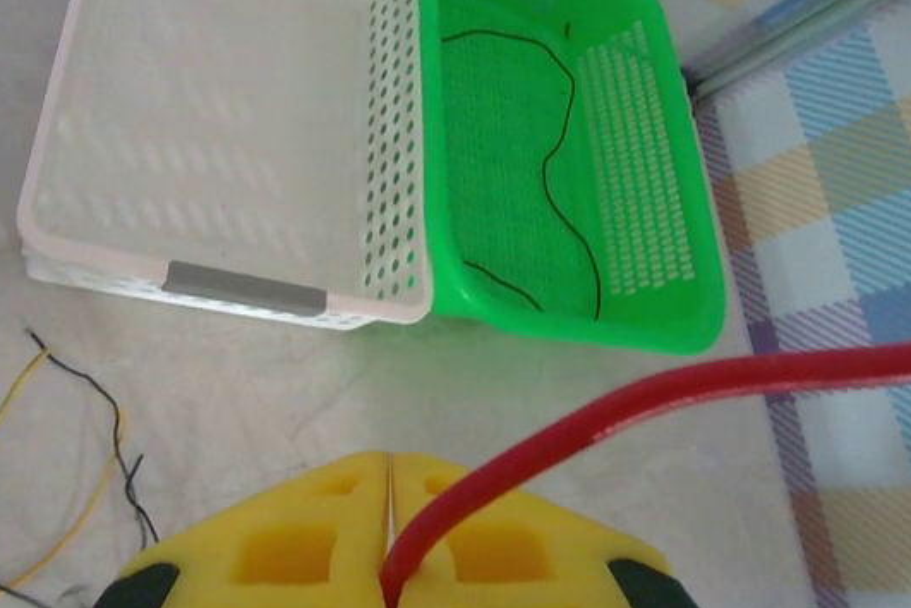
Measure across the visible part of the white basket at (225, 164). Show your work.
Real size ≈ 21.0 cm
Edges: (62, 40), (419, 100)
Size in the image = √((419 - 62)² + (100 - 40)²) = 362 px
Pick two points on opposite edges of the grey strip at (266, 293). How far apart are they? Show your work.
Real size ≈ 7.7 cm
Edges: (167, 275), (324, 304)
Size in the image = √((324 - 167)² + (304 - 275)²) = 160 px
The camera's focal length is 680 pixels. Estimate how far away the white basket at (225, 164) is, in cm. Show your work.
Distance from the camera = focal length · real size / size in the image = 680 · 21.0 / 362 = 39.4 cm
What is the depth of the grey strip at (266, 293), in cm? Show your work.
Distance from the camera = focal length · real size / size in the image = 680 · 7.7 / 160 = 32.7 cm
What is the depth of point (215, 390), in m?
0.38
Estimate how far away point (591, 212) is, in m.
0.59
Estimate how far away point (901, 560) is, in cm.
59.8
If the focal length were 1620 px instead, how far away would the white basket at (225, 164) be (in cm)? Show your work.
Distance from the camera = focal length · real size / size in the image = 1620 · 21.0 / 362 = 94.0 cm
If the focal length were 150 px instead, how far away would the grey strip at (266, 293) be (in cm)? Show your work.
Distance from the camera = focal length · real size / size in the image = 150 · 7.7 / 160 = 7.2 cm
